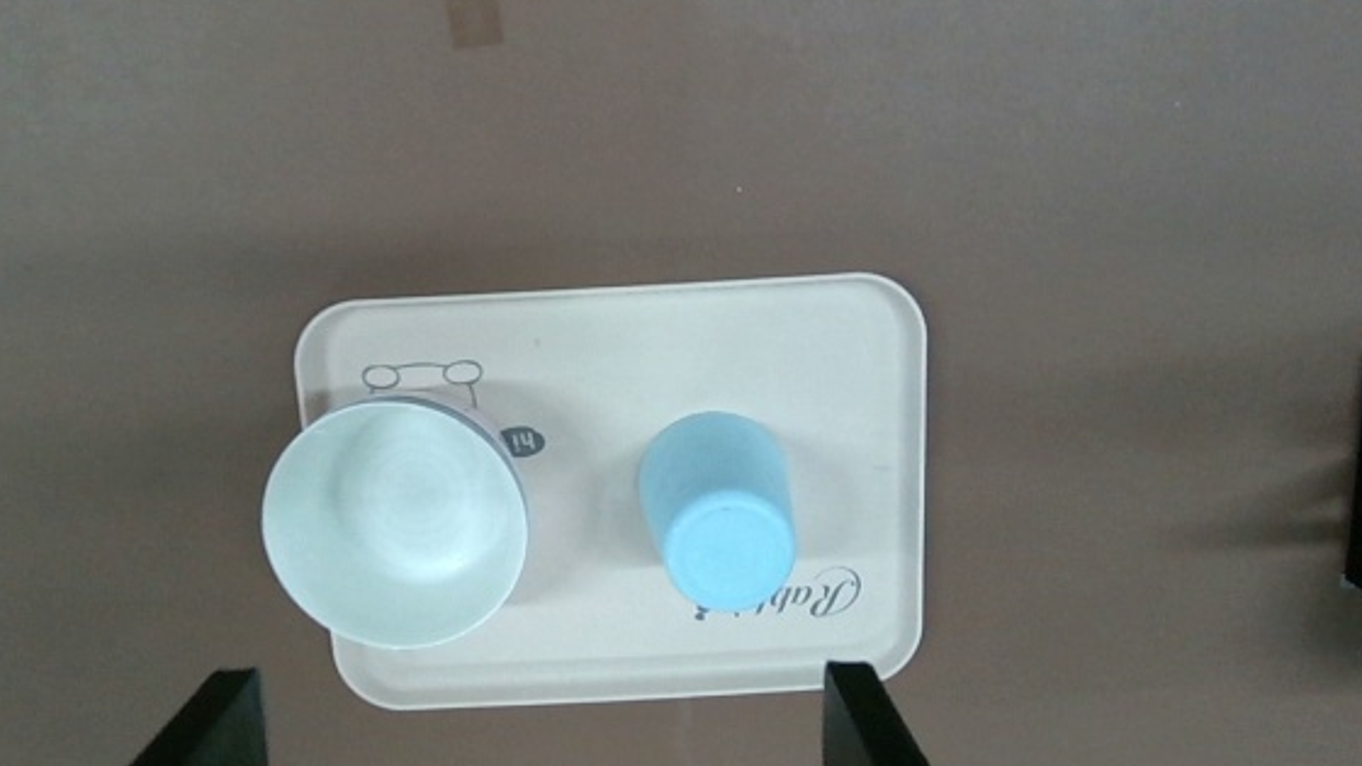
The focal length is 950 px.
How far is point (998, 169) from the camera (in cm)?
44.5
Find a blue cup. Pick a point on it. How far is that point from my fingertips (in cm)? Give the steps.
Where the fingertips would meet: pixel (549, 683), depth ≈ 16.4 cm
Blue cup: pixel (723, 511), depth ≈ 39.2 cm
Ahead = object depth − fingertip depth = 39.2 − 16.4 = 22.8 cm
Right of the fingertips ≈ 5.8 cm
Down from the fingertips ≈ 1.5 cm
Distance = √(ahead² + right² + down²) = √(22.8² + 5.8² + 1.5²) = 23.6 cm
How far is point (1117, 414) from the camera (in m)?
0.471
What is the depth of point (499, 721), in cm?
51.0
